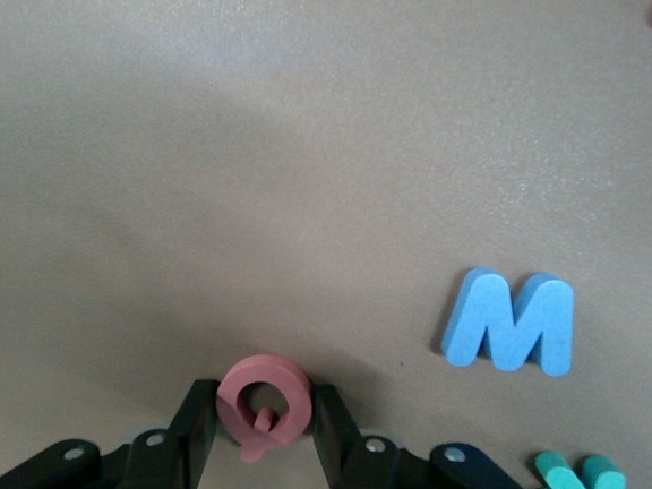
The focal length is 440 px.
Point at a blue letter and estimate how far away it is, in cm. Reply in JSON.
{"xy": [532, 328], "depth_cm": 13.4}
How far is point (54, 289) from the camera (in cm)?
14.9
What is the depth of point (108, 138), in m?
0.137
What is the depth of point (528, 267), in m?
0.137
